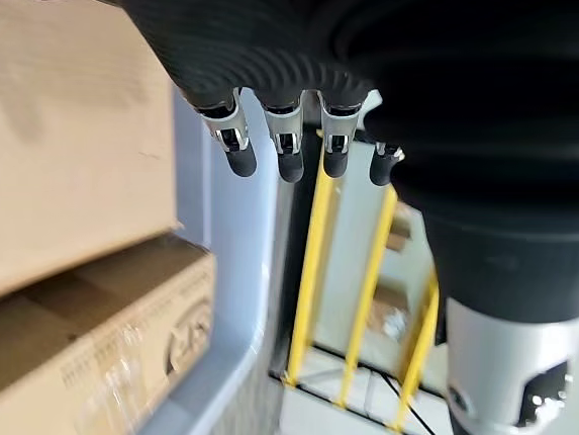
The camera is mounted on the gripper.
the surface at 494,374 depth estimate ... 0.062 m.
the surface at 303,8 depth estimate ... 0.060 m.
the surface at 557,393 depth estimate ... 0.062 m.
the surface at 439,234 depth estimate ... 0.062 m.
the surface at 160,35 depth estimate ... 0.079 m.
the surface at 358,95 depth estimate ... 0.119 m.
